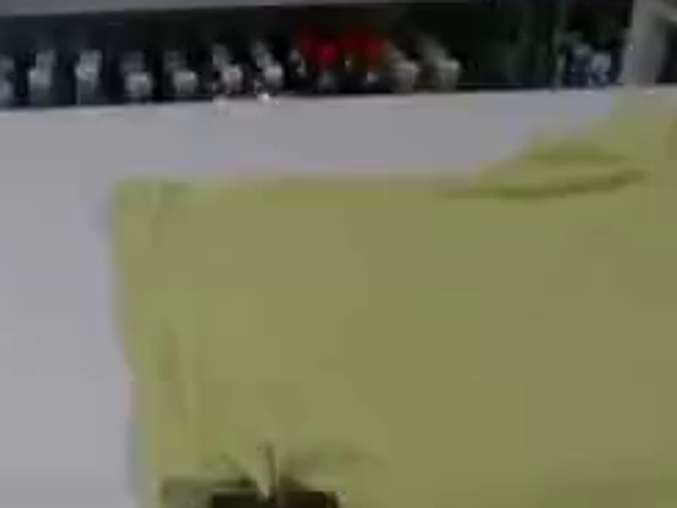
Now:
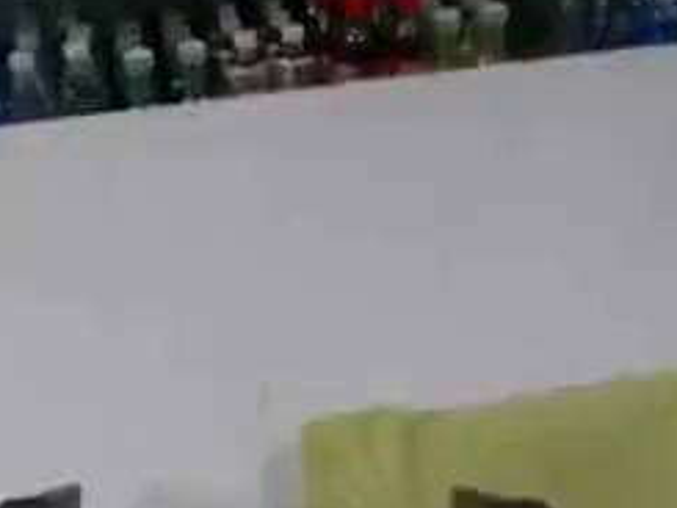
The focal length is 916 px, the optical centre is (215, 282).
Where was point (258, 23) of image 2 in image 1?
[245, 61]
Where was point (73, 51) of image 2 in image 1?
[84, 72]
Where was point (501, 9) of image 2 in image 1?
[455, 66]
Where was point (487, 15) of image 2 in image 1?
[443, 70]
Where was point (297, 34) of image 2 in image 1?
[277, 74]
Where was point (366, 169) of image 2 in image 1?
[275, 155]
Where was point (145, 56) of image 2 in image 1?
[145, 81]
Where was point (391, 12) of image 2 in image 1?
[360, 61]
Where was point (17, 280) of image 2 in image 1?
[27, 203]
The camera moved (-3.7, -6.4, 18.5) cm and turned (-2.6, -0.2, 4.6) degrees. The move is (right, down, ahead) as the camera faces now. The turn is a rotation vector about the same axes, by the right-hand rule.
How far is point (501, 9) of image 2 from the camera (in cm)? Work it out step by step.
Same point in image 1: (455, 66)
Lens distortion: small
Without the rotation = (455, 66) rotated by (2.6, 0.2, -4.6) degrees = (441, 2)
Shift in x = 441 - 501 = -60 px
Pixels from centre = 441 - 215 = 226 px
Depth = (focal length × move right - pixels from centre × move ahead) / shift = (916 × (-3.7) - 226 × 18.5) / (-60) = (-3389.2 - 4181) / (-60) = -7570.2 / (-60) = 126.2 cm
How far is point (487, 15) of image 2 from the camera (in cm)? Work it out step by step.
Same point in image 1: (443, 70)
Lens distortion: small
Without the rotation = (443, 70) rotated by (2.6, 0.2, -4.6) degrees = (430, 7)
Shift in x = 430 - 487 = -57 px
Pixels from centre = 430 - 215 = 215 px
Depth = (focal length × move right - pixels from centre × move ahead) / shift = (916 × (-3.7) - 215 × 18.5) / (-57) = (-3389.2 - 3977.5) / (-57) = -7366.7 / (-57) = 129.2 cm
